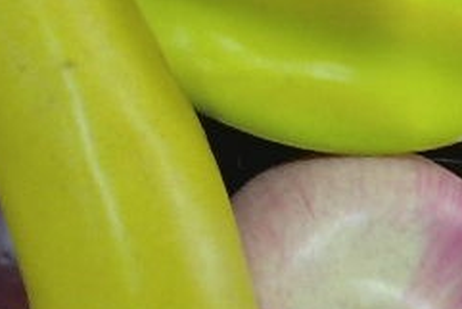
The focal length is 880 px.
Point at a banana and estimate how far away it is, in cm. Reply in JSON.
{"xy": [89, 133], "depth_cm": 15.5}
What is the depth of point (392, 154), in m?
0.19
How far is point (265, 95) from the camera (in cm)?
18.0
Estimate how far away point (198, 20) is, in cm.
17.9
